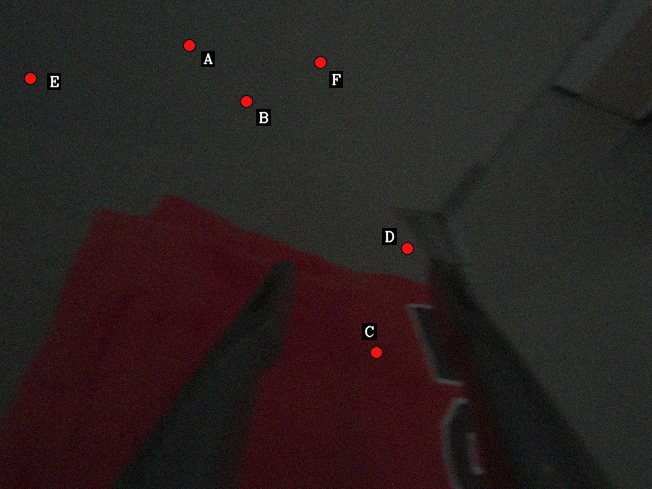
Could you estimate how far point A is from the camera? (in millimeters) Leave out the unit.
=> 447
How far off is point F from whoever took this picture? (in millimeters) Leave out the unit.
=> 491
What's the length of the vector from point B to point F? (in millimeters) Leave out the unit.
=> 126
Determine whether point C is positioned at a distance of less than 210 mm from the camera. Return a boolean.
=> true
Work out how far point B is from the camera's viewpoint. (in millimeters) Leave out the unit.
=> 519
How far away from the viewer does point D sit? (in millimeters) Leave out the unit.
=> 256
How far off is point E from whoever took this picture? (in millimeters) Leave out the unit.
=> 444
